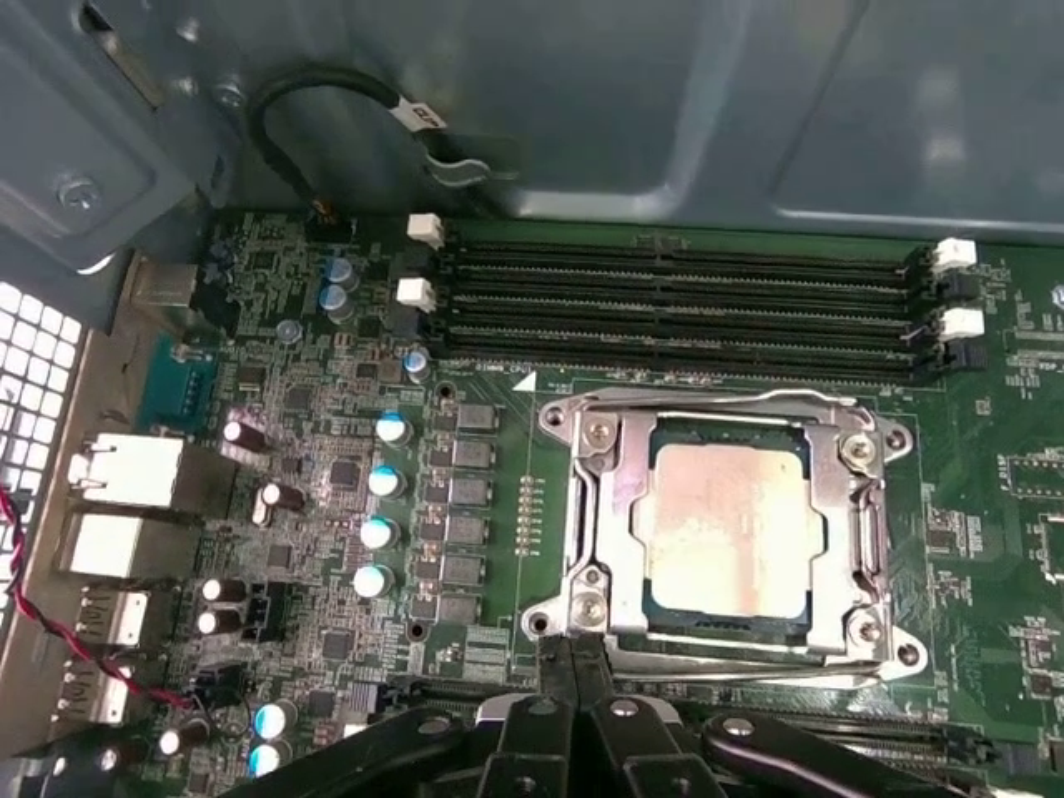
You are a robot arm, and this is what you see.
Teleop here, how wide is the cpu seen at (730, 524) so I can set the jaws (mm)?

47 millimeters

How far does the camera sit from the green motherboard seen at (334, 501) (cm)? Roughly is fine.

18 centimeters

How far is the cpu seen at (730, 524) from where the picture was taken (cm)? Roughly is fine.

17 centimeters

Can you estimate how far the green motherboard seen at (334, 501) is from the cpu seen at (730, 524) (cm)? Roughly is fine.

11 centimeters

